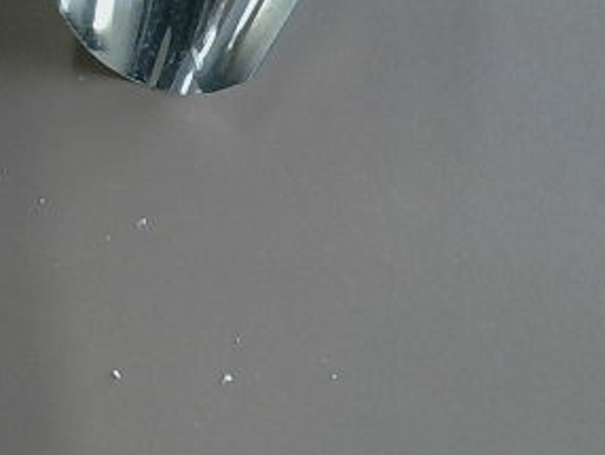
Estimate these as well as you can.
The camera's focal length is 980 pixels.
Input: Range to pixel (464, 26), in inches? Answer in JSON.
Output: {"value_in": 13.6}
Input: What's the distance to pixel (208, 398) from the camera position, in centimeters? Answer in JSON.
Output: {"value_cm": 34.7}
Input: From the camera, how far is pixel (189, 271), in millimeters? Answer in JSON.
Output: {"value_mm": 343}
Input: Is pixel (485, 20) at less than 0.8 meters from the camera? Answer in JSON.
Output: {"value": true}
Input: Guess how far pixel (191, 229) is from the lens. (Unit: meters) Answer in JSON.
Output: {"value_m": 0.342}
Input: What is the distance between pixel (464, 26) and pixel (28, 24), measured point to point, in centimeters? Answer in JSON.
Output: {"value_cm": 15.0}
